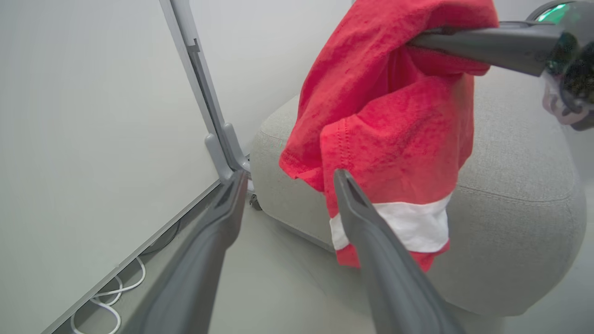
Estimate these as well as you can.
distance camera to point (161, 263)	64 cm
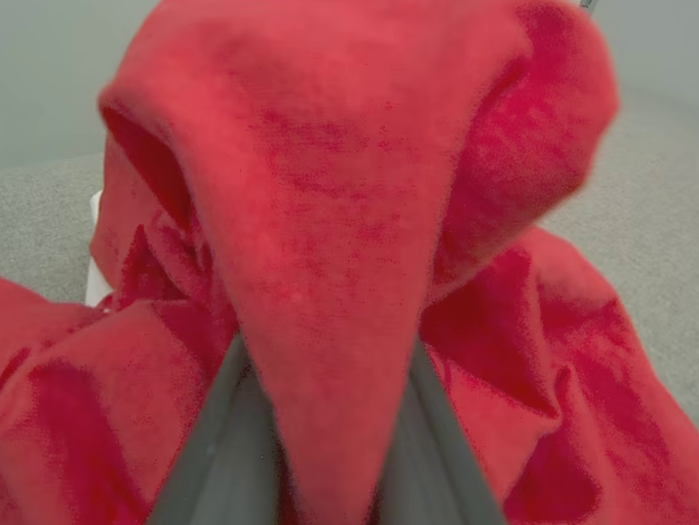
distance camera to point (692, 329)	27 cm
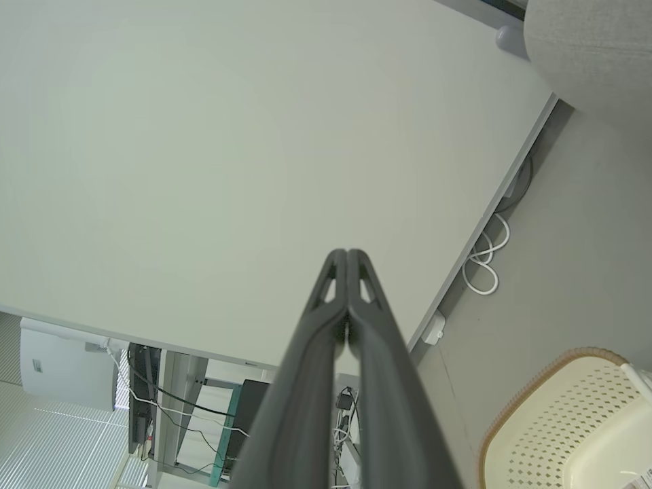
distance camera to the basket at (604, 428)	43 cm
